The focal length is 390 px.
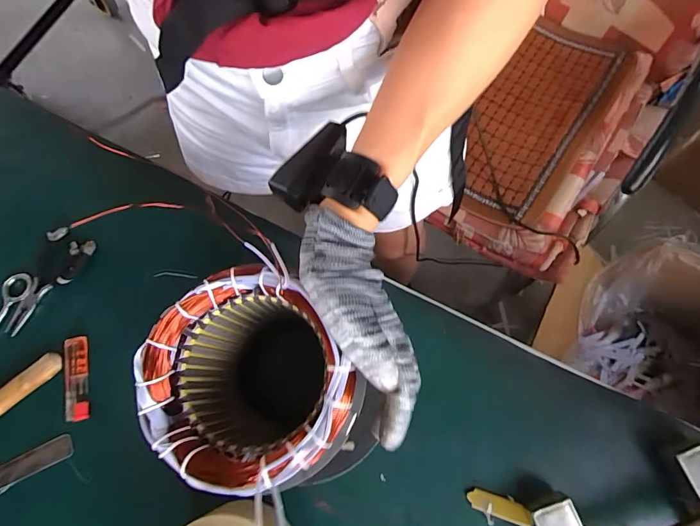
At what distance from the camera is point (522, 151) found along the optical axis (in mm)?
704

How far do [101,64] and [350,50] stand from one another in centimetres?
144.0

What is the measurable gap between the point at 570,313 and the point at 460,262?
1.364ft

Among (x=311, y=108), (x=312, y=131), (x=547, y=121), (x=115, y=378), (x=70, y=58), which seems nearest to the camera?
(x=311, y=108)

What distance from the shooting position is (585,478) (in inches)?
14.90

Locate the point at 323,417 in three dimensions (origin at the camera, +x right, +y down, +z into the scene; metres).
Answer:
(-0.016, 0.096, 0.244)

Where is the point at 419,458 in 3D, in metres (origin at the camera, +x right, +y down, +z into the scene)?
(0.069, 0.194, 0.390)

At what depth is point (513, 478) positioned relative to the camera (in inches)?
15.03

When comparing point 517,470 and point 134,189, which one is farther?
point 134,189

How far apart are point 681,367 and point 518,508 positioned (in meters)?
0.81

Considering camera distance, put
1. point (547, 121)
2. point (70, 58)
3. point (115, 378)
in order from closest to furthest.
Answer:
point (115, 378) < point (547, 121) < point (70, 58)

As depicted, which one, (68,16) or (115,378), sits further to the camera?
(68,16)

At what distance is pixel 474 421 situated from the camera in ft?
1.31

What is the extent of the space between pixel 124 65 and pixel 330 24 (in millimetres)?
1513

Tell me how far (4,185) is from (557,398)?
699mm

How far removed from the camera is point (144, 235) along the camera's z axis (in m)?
0.50

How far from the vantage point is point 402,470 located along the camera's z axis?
1.265ft

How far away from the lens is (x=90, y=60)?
132.1 centimetres

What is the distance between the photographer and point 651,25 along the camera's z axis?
0.68 meters

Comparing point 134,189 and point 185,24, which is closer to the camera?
point 185,24

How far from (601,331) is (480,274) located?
362mm

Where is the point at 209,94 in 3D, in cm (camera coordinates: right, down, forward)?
(-14.0, -16.8, 39.5)

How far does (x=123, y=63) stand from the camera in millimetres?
1423
